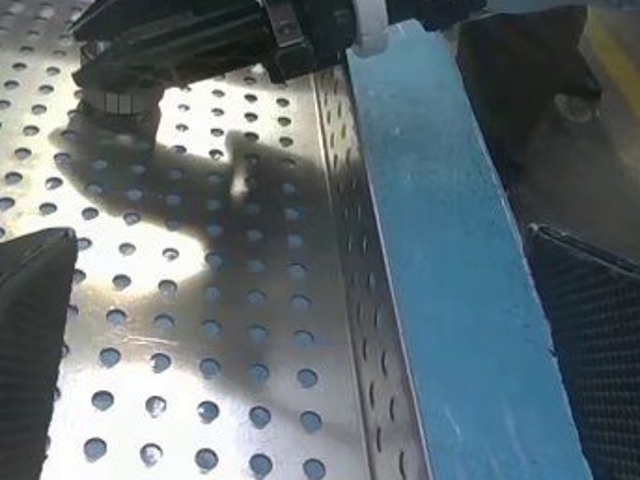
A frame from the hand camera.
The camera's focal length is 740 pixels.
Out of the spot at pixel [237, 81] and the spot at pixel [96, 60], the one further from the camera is the spot at pixel [237, 81].
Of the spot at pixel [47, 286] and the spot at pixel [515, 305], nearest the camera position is the spot at pixel [47, 286].
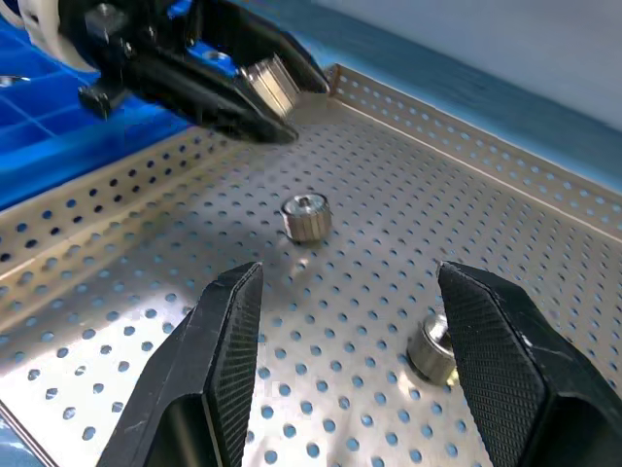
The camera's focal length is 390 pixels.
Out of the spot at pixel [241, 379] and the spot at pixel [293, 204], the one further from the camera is the spot at pixel [293, 204].
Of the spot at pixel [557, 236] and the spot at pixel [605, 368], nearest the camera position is the spot at pixel [605, 368].
